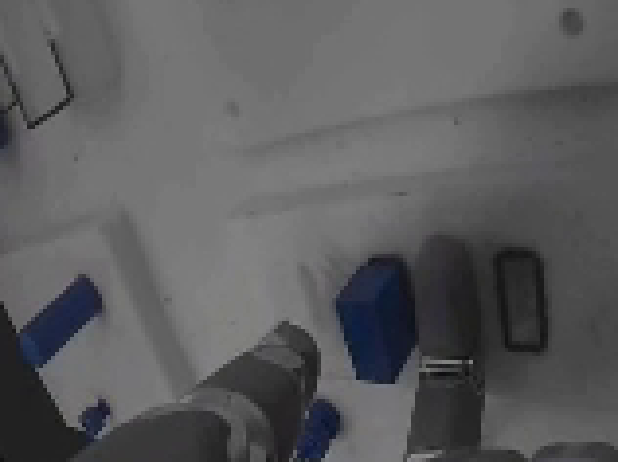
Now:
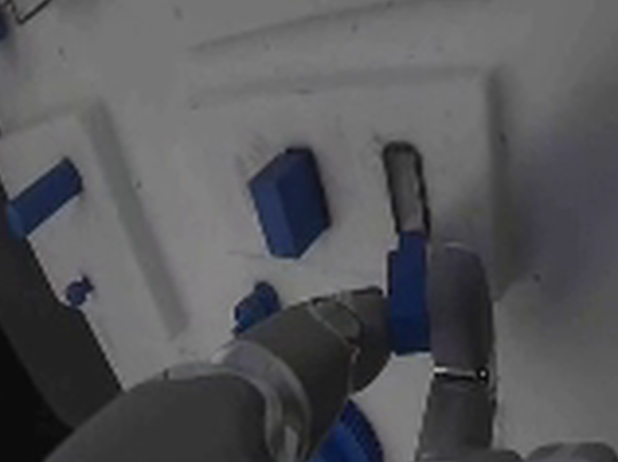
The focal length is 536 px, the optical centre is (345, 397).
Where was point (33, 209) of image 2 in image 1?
[44, 337]
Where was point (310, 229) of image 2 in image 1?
[403, 347]
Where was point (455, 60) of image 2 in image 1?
[579, 155]
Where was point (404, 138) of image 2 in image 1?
[523, 244]
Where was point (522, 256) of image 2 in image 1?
out of view
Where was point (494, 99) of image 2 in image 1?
out of view
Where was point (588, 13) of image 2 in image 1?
out of view
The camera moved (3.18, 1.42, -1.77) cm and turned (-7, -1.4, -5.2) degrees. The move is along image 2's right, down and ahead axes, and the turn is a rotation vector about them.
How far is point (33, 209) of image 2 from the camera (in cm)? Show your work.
Same point in image 1: (44, 337)
Lens distortion: too large to triangulate
Depth by eye ≈ 21.7 cm
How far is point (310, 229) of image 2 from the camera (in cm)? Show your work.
Same point in image 1: (403, 347)
Lens distortion: too large to triangulate
Depth by eye ≈ 15.7 cm
